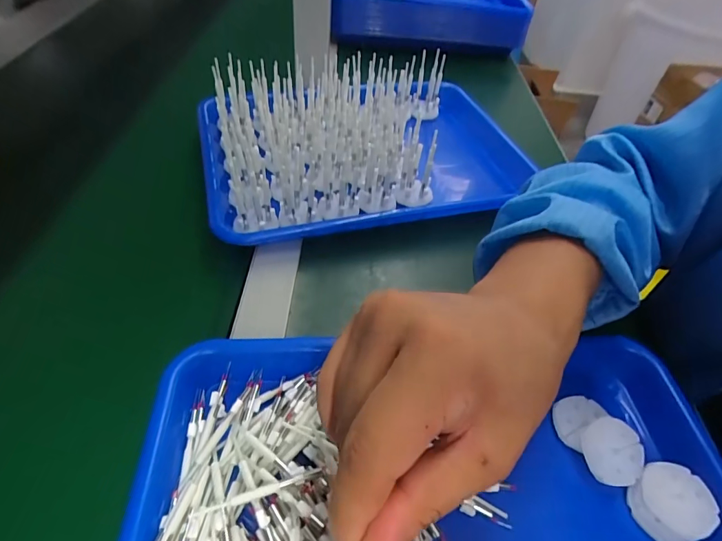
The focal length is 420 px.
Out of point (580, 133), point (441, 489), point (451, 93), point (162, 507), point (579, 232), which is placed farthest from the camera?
point (580, 133)

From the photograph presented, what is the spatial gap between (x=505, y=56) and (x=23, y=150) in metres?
2.230

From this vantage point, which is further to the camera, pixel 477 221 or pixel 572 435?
pixel 477 221

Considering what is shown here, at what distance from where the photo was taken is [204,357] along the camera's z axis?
0.265 m

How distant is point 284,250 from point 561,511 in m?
0.278

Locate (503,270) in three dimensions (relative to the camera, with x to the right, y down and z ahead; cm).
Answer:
(8.5, 0.0, 24.8)

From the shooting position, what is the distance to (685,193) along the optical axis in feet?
0.892

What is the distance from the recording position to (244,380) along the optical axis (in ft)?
0.918

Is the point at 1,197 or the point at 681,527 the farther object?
the point at 1,197

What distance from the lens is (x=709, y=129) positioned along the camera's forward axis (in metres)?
0.259

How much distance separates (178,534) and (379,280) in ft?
0.730

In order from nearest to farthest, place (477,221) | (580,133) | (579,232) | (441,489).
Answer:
(441,489)
(579,232)
(477,221)
(580,133)

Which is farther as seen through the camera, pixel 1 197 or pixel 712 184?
pixel 1 197

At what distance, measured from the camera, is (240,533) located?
21.1cm

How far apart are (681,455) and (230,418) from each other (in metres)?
0.284

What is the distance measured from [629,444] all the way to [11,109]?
8.009 feet

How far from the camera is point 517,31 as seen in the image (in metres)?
0.738

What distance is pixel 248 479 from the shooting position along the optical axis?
0.745ft

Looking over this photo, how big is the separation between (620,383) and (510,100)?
1.964 ft

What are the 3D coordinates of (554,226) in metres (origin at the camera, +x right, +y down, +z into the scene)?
(0.115, -0.026, 0.249)

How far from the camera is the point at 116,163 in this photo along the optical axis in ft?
6.349

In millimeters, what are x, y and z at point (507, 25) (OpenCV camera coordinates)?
(246, -412, 704)

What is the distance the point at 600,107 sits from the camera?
1.980 meters
